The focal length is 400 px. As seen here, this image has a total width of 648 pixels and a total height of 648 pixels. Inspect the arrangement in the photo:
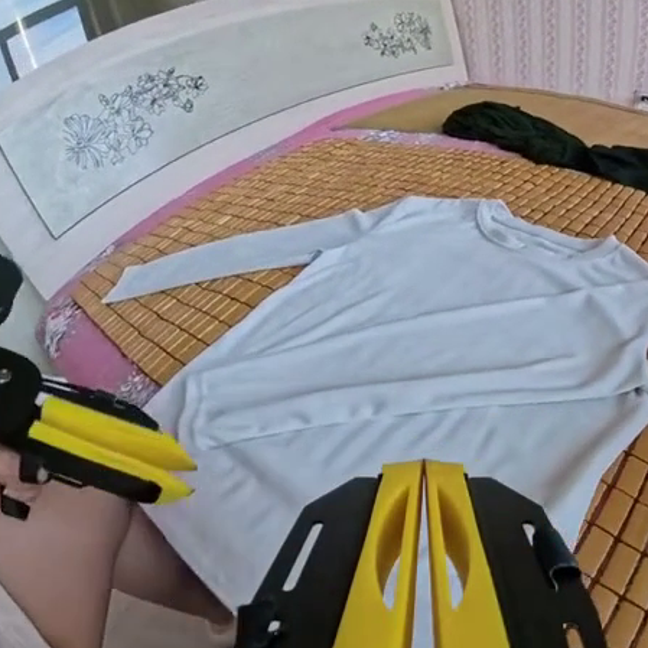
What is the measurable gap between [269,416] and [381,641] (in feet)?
1.067

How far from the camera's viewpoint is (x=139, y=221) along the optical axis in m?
1.058

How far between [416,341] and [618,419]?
207 millimetres

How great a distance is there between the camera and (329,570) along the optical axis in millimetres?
71

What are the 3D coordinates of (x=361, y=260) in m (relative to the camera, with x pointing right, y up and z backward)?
(0.047, 0.085, -0.548)

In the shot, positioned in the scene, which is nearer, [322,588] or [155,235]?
[322,588]

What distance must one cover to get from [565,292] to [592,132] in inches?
33.24

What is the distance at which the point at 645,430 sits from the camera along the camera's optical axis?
25.9 centimetres

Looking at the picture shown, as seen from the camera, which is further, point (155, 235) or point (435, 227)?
point (155, 235)

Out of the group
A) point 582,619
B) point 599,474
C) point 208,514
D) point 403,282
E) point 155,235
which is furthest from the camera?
point 155,235

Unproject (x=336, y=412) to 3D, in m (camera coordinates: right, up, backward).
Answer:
(0.011, -0.076, -0.353)

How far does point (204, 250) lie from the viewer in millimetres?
736

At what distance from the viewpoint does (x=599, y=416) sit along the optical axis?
0.916 ft

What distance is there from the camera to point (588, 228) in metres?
0.523

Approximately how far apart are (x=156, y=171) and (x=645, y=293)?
3.627 ft

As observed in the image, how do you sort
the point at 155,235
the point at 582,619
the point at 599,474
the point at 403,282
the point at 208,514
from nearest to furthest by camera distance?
the point at 582,619 < the point at 599,474 < the point at 208,514 < the point at 403,282 < the point at 155,235

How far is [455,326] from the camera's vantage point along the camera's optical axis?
0.407 meters

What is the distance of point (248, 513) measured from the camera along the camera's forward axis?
1.009 ft

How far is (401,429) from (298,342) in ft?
0.546

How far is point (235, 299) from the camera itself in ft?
1.877

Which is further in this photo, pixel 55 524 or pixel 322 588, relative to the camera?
pixel 55 524

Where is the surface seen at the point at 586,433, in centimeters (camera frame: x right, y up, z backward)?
(20.9, -7.7, -27.0)

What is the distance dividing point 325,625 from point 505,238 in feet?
1.802
